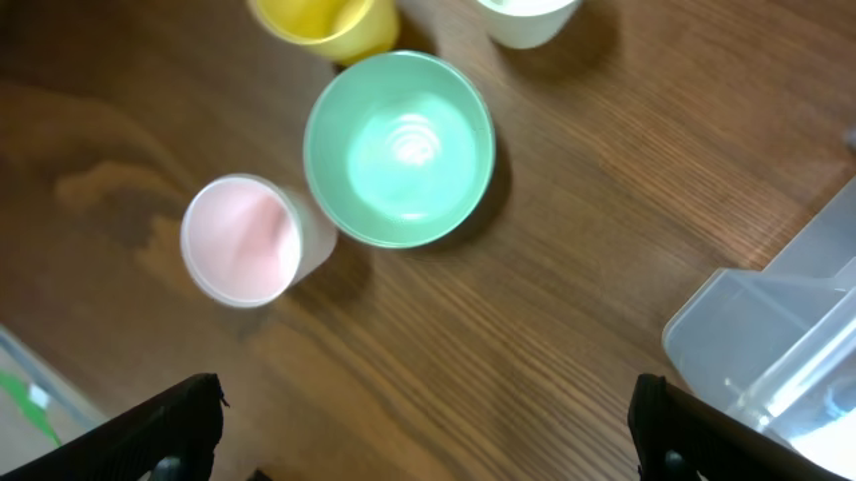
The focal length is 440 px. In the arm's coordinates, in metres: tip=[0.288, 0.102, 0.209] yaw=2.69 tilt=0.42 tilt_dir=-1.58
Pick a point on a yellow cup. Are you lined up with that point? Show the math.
Yellow cup: pixel (304, 26)
Spot straight below the gripper: (484, 264)
Offset right in the picture: about -0.119 m
Offset up in the picture: about 0.159 m
Picture right, in the arm's axes = (cos(yaw), sin(yaw)) = (cos(2.69), sin(2.69)) = (-0.900, 0.436)
Picture up, in the arm's axes = (-sin(yaw), cos(yaw)) = (-0.436, -0.900)
Move = offset right * picture right + offset up * picture up = -0.119 * (-0.900, 0.436) + 0.159 * (-0.436, -0.900) = (0.038, -0.195) m
Goal = tip + move = (0.288, 0.102) + (0.038, -0.195) = (0.326, -0.093) m
Distance to move = sqrt(0.038^2 + (-0.195)^2) = 0.199 m
Lined up (within 0.02 m)? 0.199 >= 0.02, so no
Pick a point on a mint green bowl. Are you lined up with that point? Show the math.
Mint green bowl: pixel (399, 144)
Spot straight below the gripper: (484, 264)
Offset right in the picture: about -0.062 m
Offset up in the picture: about 0.085 m
Picture right, in the arm's axes = (cos(yaw), sin(yaw)) = (cos(2.69), sin(2.69)) = (-0.900, 0.436)
Picture up, in the arm's axes = (-sin(yaw), cos(yaw)) = (-0.436, -0.900)
Move = offset right * picture right + offset up * picture up = -0.062 * (-0.900, 0.436) + 0.085 * (-0.436, -0.900) = (0.019, -0.104) m
Goal = tip + move = (0.288, 0.102) + (0.019, -0.104) = (0.307, -0.002) m
Distance to move = sqrt(0.019^2 + (-0.104)^2) = 0.106 m
Lined up (within 0.02 m)? 0.106 >= 0.02, so no
